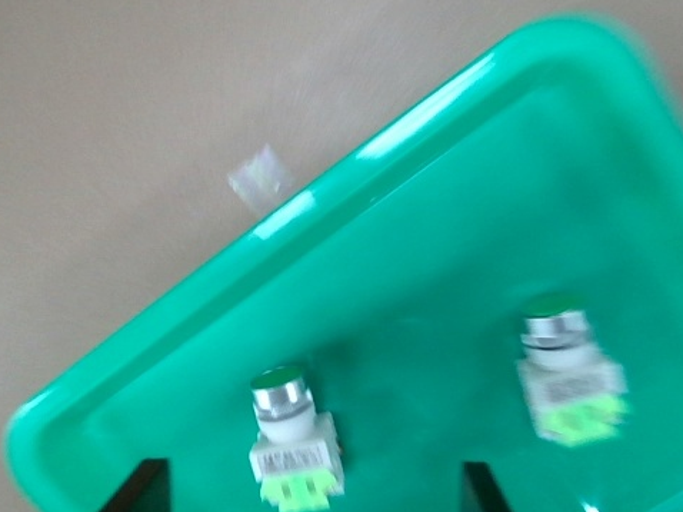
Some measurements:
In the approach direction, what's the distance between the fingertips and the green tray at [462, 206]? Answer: 96 millimeters from the fingertips.
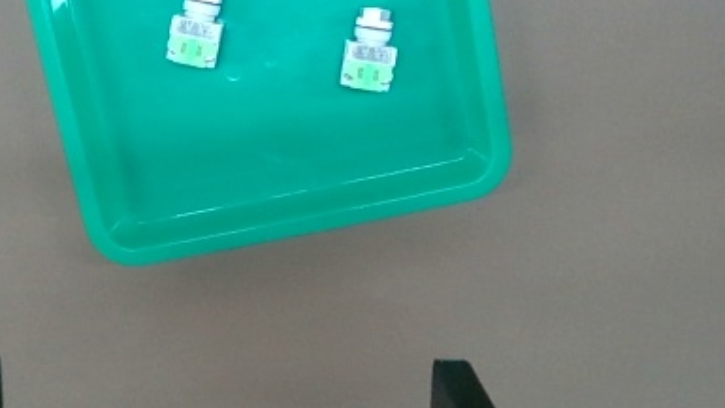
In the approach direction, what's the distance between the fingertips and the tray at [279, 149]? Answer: 418 millimeters from the fingertips.
